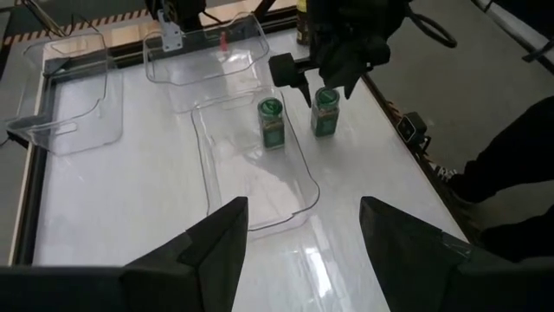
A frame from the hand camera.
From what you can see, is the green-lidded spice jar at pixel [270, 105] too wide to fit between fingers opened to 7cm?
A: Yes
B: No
B
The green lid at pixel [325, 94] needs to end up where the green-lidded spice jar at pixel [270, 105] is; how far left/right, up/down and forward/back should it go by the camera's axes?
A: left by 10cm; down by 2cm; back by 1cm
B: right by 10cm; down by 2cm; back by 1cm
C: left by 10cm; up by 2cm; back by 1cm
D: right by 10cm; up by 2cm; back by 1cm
A
